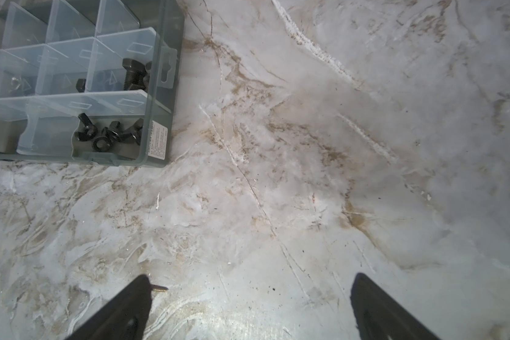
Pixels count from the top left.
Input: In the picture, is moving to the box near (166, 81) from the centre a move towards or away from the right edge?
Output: Away from.
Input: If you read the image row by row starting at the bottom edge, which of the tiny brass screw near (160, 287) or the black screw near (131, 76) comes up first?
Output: The tiny brass screw.
